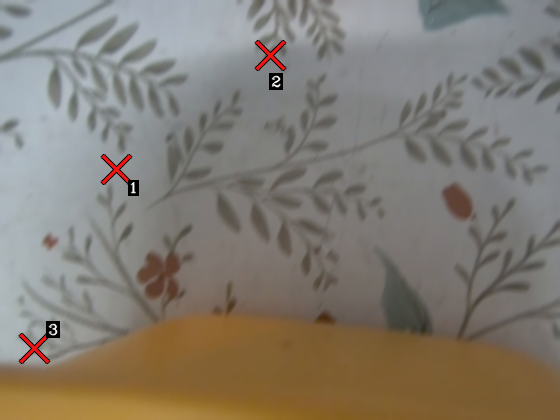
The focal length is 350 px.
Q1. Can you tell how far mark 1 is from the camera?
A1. About 0.114 m

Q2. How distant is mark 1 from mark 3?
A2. About 0.057 m

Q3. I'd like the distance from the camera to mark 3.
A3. About 0.121 m

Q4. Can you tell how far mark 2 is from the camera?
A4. About 0.104 m

